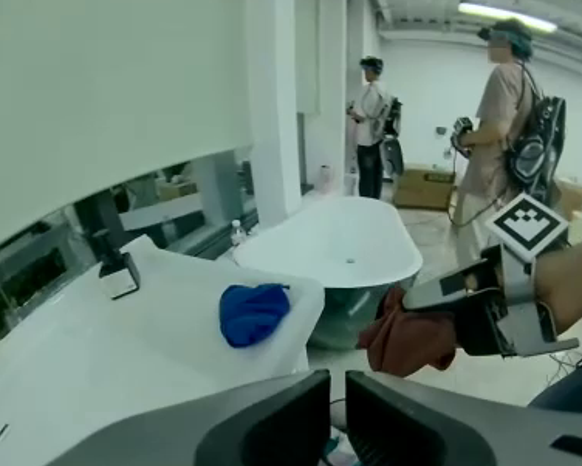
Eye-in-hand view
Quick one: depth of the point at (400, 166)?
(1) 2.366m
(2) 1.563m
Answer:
(1)
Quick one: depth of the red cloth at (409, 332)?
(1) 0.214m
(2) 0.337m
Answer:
(1)
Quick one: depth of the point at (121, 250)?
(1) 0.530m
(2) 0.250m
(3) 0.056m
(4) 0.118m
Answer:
(1)
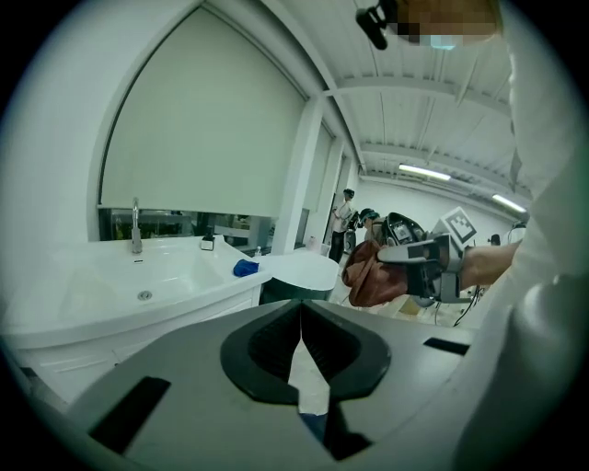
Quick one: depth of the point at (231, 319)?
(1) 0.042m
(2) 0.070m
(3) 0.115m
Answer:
(2)
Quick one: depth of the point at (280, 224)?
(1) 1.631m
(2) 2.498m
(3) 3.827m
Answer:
(1)
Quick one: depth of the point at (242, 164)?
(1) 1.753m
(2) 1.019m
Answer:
(2)
